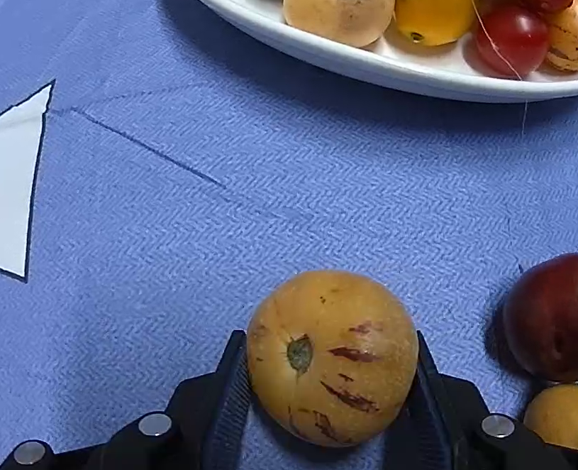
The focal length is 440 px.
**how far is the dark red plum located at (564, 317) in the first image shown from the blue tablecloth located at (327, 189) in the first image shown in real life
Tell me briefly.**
Just about 8.9 cm.

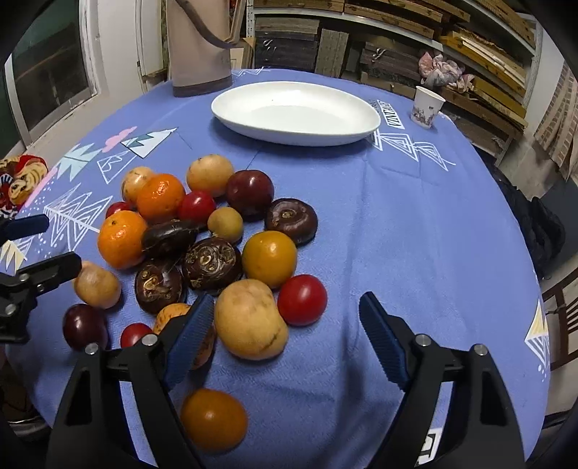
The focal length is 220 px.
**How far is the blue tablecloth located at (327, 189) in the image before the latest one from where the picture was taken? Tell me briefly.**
Somewhere near 15.0 cm.

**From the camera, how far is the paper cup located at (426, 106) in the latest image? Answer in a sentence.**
It's roughly 34.3 cm from the lens.

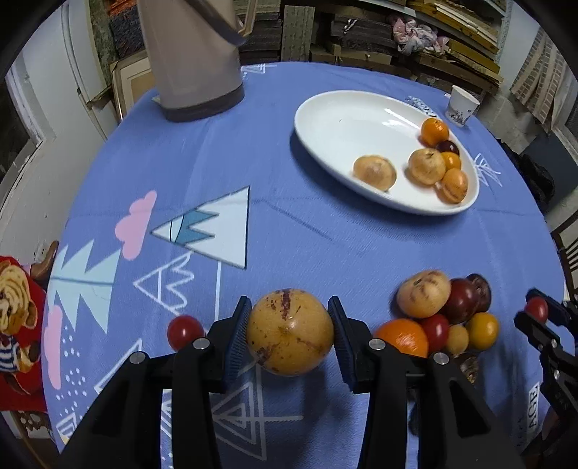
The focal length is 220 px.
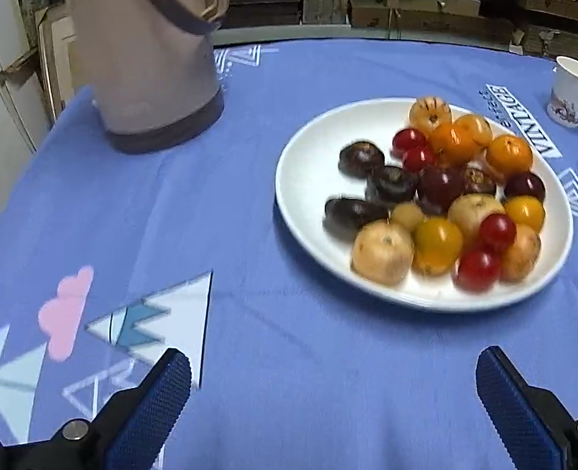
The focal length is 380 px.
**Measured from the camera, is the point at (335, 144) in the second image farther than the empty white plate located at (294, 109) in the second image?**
no

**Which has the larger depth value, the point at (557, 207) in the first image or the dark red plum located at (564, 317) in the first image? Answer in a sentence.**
The point at (557, 207) in the first image is further.

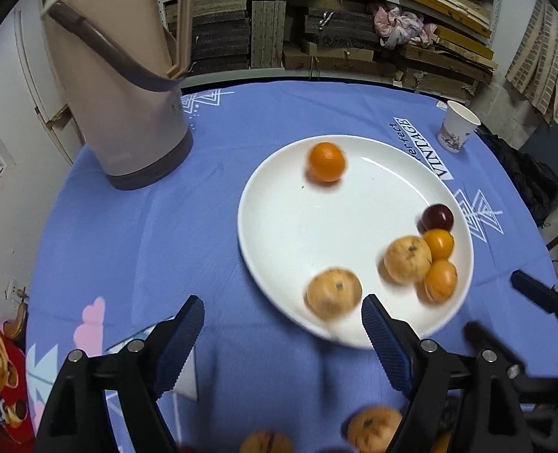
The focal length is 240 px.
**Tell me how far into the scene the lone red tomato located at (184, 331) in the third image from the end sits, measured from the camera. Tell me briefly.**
Close to 13.5 cm.

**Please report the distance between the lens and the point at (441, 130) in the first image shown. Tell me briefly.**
16.2 cm or so.

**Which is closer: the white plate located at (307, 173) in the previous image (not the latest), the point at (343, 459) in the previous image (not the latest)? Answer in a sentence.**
The point at (343, 459) in the previous image (not the latest) is the nearer one.

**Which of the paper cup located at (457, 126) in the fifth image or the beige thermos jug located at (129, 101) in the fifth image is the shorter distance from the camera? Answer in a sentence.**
I'd say the beige thermos jug.

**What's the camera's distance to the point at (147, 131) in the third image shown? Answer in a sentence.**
The camera is 29.0 cm from the point at (147, 131) in the third image shown.

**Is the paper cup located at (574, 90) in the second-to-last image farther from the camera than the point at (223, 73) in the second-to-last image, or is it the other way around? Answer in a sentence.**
The farther one is the point at (223, 73) in the second-to-last image.

